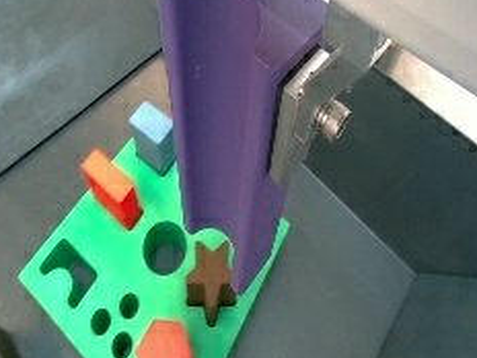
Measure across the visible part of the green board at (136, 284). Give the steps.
Physical span ≈ 23.6 cm
Edge pixels: (47, 239), (236, 336)
Span in pixels = sqrt((236 - 47)^2 + (336 - 239)^2) = 212 px
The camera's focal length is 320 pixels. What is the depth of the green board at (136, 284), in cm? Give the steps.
Distance = focal length * physical span / span in pixels = 320 * 23.6 / 212 = 35.6 cm
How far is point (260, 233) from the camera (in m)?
0.181
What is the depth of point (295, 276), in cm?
42.3
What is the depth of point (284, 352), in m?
0.382
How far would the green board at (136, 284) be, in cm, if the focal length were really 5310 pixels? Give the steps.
Distance = focal length * physical span / span in pixels = 5310 * 23.6 / 212 = 591.1 cm
